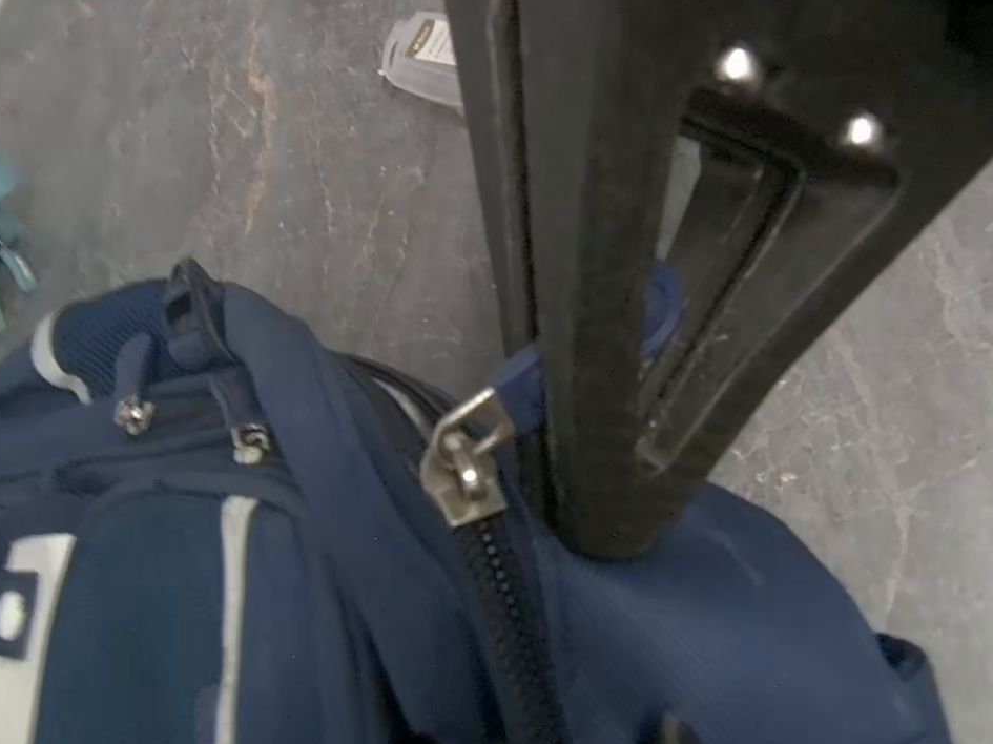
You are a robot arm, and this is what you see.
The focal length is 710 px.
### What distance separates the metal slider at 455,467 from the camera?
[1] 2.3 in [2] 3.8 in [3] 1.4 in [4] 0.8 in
2

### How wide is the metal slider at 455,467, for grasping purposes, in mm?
14 mm

